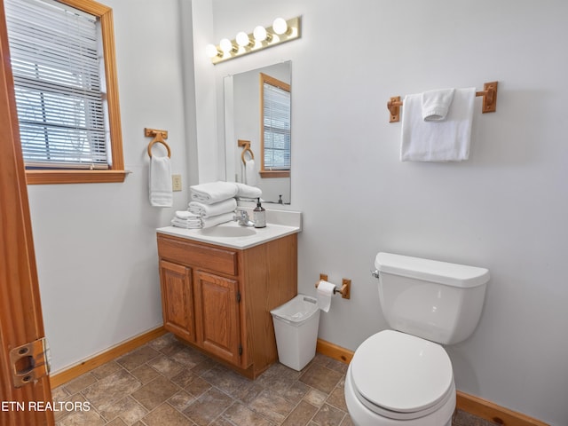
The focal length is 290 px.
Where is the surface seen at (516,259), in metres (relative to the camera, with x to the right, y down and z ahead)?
(1.05, 0.21, 1.29)

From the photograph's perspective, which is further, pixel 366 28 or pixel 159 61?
pixel 159 61

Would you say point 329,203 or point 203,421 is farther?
point 329,203

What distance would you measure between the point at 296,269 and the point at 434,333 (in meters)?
0.91

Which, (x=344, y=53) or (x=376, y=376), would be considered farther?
(x=344, y=53)

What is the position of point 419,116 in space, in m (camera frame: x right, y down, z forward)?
(0.65, -0.46, 1.38)

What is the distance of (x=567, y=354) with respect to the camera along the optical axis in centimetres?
123

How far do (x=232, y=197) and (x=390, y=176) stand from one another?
1095 millimetres

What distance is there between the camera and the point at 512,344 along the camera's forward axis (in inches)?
52.7

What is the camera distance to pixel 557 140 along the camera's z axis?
1.17 meters

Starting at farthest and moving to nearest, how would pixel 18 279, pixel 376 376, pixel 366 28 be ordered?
pixel 366 28 → pixel 376 376 → pixel 18 279

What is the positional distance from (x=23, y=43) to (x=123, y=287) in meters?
1.46

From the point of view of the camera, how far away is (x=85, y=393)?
1604 mm

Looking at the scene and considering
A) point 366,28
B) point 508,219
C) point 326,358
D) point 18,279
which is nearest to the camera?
point 18,279

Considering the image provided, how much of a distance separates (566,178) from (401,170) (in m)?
0.64

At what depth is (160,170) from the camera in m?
1.98

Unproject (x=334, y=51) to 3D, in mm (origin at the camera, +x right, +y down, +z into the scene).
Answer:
(291, -939, 1671)

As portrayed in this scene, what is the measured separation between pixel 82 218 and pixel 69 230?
9cm

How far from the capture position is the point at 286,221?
6.49ft

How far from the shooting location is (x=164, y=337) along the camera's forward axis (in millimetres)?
2160

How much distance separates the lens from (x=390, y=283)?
1407mm

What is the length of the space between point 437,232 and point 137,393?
1.84 meters

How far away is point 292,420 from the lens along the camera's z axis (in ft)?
4.70
